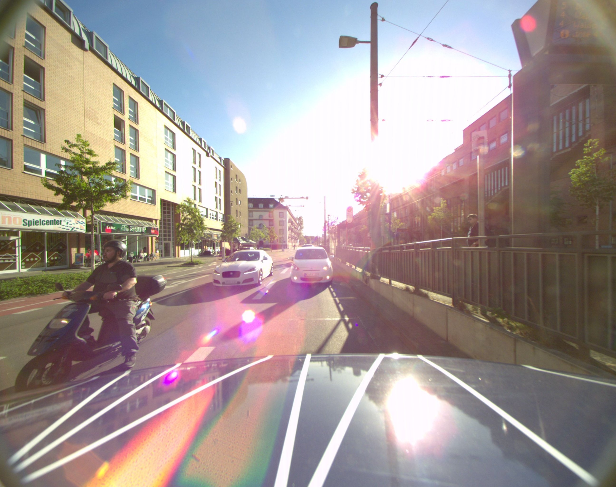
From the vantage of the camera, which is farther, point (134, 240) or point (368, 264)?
point (134, 240)

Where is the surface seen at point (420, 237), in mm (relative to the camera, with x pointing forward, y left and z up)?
(52358, -26981, 1974)

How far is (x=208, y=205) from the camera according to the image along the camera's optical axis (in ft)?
121

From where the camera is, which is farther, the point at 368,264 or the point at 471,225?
the point at 368,264

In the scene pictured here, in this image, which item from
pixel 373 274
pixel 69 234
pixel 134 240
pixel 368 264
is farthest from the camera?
pixel 134 240

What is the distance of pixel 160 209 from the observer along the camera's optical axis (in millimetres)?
25040

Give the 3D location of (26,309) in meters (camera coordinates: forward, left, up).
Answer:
(6.80, 8.90, -1.99)

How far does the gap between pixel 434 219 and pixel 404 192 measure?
42.7m

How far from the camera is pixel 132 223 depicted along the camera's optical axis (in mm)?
20718

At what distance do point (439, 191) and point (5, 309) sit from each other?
5496 centimetres

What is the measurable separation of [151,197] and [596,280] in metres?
30.7

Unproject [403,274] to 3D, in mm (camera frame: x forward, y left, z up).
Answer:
(4639, -2023, -615)

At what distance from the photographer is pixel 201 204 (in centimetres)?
3431

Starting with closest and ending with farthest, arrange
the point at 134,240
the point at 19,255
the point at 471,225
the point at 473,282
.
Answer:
the point at 473,282
the point at 471,225
the point at 19,255
the point at 134,240

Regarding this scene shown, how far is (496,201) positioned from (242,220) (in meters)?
49.6

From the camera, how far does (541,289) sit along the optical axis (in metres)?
1.86

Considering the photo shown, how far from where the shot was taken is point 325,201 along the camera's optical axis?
37454mm

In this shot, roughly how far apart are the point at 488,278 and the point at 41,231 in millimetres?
21920

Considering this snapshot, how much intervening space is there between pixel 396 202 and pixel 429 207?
20393 mm

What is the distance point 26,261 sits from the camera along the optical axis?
45.9ft

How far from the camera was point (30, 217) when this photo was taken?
42.9ft

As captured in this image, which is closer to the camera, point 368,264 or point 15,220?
point 368,264

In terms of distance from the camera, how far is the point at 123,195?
1208 centimetres
